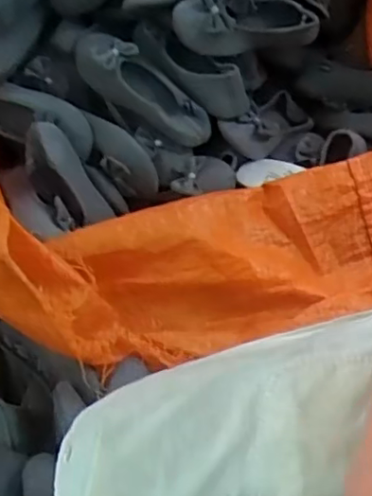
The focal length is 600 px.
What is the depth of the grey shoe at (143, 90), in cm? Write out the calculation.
Edges: (81, 36), (197, 146)
Physical size parallel to the image plane ~ 25.0 cm
Size in pixels = sqrt((197 - 81)**2 + (146 - 36)**2) = 160 px
Depth = focal length * physical size / size in pixels = 600 * 25.0 / 160 = 93.8 cm
